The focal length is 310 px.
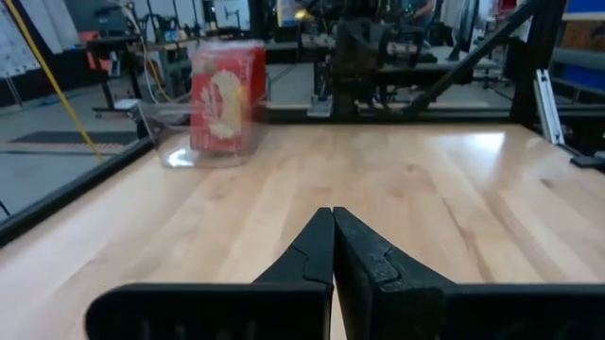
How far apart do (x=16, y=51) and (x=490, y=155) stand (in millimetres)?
6811

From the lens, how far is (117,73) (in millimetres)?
4509

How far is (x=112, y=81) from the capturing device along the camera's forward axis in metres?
4.550

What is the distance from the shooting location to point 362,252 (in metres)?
0.072

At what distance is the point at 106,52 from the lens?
4.060m

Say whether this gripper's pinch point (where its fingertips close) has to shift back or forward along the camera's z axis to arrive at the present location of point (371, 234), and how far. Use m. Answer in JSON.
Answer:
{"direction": "back", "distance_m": 0.027}

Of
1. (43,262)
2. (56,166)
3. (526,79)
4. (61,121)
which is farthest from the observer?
(61,121)

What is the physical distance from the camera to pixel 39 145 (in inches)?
124.06

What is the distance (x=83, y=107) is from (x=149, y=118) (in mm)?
5267

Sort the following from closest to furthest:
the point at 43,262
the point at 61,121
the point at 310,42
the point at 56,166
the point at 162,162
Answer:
the point at 43,262, the point at 310,42, the point at 162,162, the point at 56,166, the point at 61,121

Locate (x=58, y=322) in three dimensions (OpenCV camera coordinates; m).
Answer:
(-0.193, 0.117, 0.237)

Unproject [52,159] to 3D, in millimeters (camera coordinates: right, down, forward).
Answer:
(-2397, -130, 2874)

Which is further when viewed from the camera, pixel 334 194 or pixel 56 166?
pixel 56 166

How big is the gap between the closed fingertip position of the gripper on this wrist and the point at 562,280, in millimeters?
259

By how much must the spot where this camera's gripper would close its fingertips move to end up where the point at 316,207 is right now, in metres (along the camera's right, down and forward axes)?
(0.004, 0.023, 0.266)

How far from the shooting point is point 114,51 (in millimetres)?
4097

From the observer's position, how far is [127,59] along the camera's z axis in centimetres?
422.1

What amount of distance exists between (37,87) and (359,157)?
654.4 centimetres

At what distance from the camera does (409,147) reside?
0.532 m

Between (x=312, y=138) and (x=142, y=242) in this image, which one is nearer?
(x=142, y=242)

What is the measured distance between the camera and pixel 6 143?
10.756 ft

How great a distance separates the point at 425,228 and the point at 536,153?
1.001 ft

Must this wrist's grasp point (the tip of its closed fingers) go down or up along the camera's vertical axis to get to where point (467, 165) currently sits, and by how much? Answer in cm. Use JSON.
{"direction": "up", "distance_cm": 3.0}

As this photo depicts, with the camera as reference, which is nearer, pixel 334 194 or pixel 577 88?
pixel 334 194

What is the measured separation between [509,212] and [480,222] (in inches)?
1.73

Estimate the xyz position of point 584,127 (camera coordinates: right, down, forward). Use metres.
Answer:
(0.552, -0.091, 0.598)

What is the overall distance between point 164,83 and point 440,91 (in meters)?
4.830
